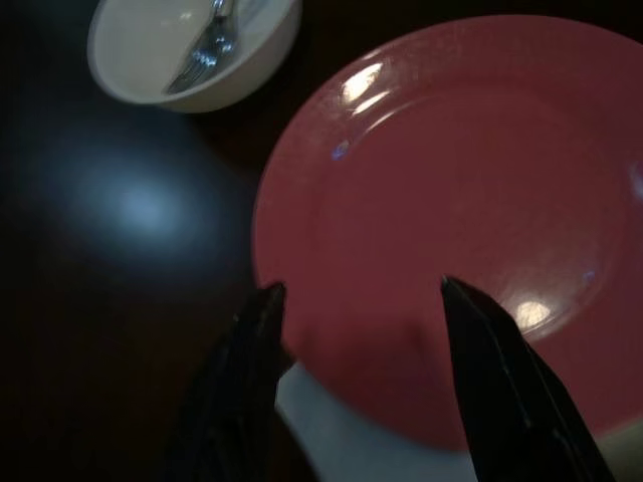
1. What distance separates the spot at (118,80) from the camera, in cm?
26.6 cm
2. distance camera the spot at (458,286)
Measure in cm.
10.0 cm
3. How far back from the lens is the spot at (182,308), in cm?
23.5 cm
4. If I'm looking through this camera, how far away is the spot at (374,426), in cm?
17.0 cm
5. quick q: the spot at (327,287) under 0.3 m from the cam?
yes
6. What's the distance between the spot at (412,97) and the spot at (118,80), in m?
0.189 m
